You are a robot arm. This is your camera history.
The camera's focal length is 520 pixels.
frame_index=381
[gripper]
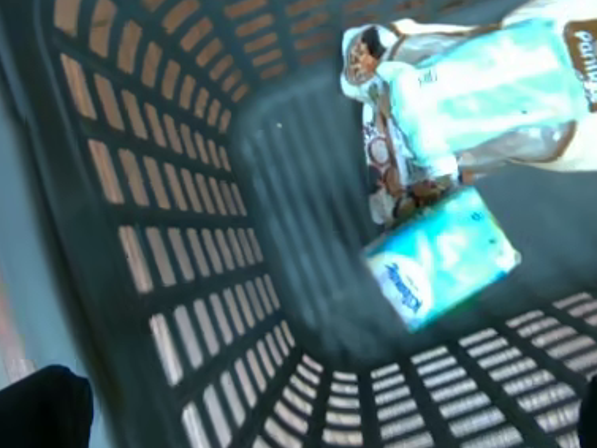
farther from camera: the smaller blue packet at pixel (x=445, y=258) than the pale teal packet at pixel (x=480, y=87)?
No
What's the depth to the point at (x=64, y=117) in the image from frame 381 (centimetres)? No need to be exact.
Approximately 18 centimeters
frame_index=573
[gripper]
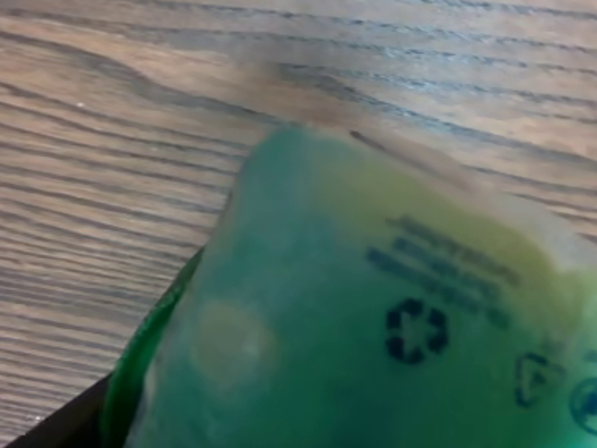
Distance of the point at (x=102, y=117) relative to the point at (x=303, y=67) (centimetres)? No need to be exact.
Approximately 6 centimeters
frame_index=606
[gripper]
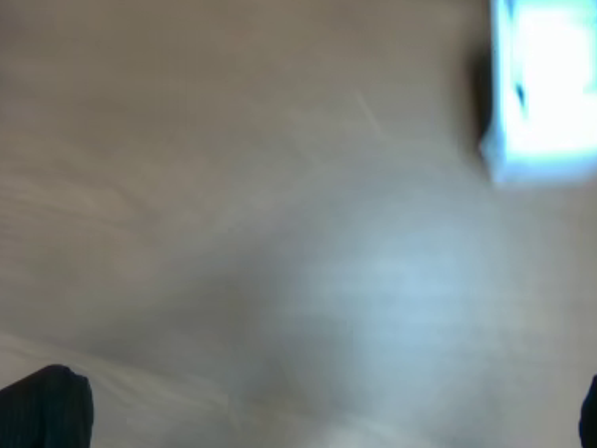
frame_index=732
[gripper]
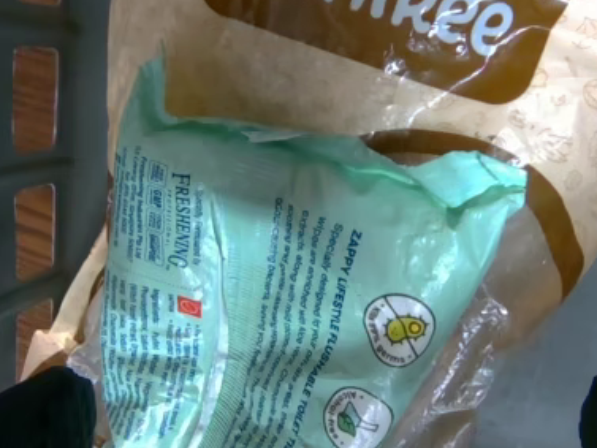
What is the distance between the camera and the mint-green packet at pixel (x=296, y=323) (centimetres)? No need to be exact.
Approximately 9 centimeters
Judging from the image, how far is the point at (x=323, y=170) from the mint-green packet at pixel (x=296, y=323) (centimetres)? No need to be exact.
Approximately 3 centimeters
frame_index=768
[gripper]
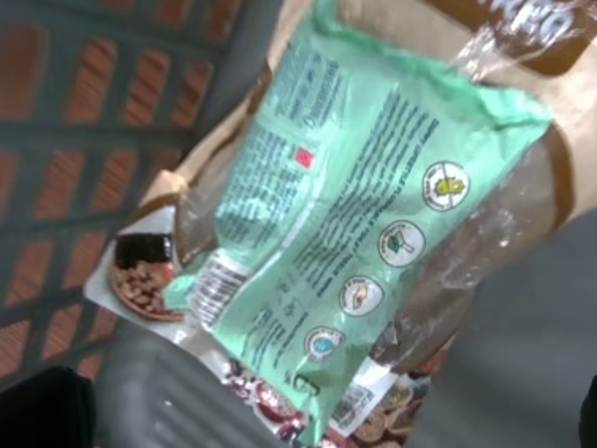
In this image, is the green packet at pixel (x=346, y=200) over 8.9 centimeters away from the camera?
Yes
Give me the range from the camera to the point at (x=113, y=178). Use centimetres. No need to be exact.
Approximately 19 centimeters
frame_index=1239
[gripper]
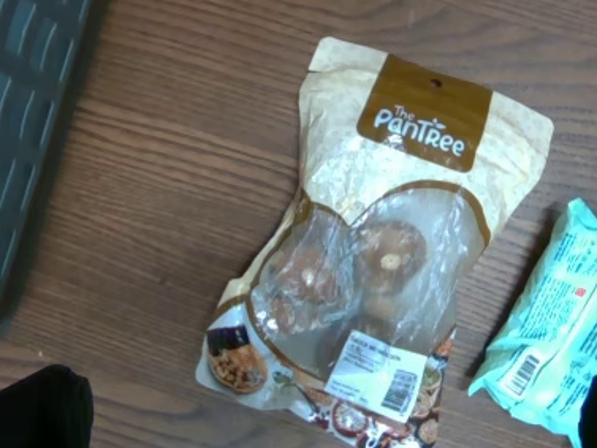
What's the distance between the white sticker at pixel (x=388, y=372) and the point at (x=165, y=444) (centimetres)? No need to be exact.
Approximately 15 centimeters
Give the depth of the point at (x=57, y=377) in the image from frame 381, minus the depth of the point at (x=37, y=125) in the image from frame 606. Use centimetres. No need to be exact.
-33 centimeters
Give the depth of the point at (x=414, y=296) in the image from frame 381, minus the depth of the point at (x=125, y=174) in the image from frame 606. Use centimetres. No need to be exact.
-13 centimeters
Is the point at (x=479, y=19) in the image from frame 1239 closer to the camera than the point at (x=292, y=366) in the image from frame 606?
Yes
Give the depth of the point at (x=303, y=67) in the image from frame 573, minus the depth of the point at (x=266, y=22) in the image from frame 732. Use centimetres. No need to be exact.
4 centimeters
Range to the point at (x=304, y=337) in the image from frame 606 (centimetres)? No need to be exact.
Approximately 39 centimeters
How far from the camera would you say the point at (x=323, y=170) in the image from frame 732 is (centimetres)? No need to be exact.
Approximately 9 centimeters
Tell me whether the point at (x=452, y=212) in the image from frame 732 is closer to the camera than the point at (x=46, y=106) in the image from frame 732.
Yes
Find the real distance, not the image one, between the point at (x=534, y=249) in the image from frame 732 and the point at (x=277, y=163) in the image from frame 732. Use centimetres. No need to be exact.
Approximately 5 centimeters
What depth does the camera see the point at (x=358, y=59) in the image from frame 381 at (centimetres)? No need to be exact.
Approximately 37 centimeters
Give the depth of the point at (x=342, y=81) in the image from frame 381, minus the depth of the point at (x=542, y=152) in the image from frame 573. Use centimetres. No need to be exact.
23 centimeters
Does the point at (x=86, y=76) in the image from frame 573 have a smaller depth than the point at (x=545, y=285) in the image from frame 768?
Yes
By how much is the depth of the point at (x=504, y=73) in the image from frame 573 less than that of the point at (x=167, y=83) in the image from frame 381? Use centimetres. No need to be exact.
14 centimeters
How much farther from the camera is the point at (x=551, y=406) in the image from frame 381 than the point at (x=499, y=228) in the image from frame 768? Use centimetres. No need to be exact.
8 centimeters
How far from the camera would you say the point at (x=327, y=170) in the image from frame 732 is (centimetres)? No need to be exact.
Approximately 9 centimeters
